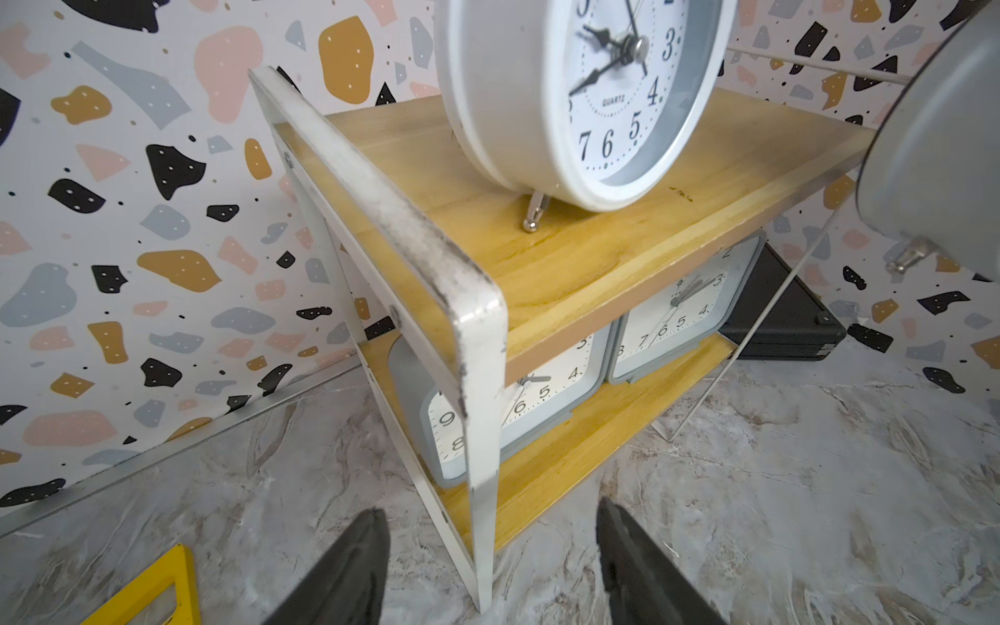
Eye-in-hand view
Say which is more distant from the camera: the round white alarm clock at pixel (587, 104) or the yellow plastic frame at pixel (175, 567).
the yellow plastic frame

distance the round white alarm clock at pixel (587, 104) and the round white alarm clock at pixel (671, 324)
22.2 cm

